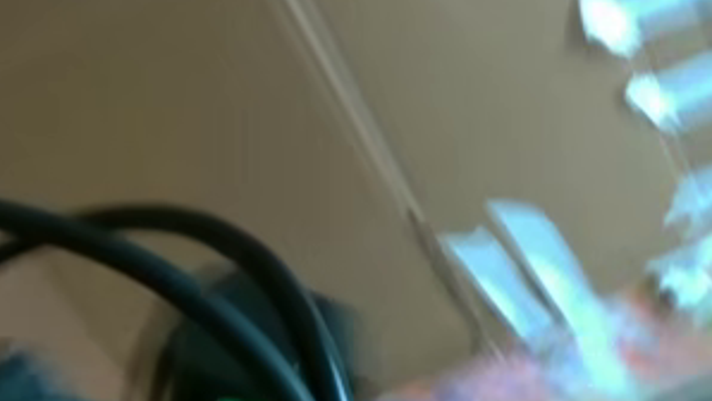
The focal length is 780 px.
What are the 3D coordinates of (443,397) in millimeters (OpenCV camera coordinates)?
(119, 269, 1047)

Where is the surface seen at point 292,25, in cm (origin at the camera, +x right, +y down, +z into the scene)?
(-7.0, -19.3, 86.7)

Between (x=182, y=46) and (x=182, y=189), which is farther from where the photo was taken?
(x=182, y=189)

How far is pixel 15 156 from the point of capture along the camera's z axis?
0.916 m

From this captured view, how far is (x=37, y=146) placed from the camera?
911mm

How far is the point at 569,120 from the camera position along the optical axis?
90.8 centimetres

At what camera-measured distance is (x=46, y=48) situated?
2.866 feet

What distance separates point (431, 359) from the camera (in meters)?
1.015

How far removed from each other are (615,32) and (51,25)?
2.057 ft

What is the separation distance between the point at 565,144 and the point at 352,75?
26.3cm

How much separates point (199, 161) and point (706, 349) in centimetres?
70.1

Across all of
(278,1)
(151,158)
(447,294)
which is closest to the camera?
(278,1)

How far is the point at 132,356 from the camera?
101.1cm

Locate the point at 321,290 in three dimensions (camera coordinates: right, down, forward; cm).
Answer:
(-4.4, 11.4, 97.9)

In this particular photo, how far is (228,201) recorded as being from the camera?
936 mm

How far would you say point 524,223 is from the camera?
3.115ft

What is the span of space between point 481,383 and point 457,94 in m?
0.399

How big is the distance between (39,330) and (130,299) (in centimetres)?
11.9

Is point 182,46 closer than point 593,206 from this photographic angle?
Yes

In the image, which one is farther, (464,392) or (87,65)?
(464,392)

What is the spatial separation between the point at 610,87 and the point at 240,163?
438 millimetres

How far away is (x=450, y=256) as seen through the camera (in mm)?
964

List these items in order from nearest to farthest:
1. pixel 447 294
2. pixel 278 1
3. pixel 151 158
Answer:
1. pixel 278 1
2. pixel 151 158
3. pixel 447 294
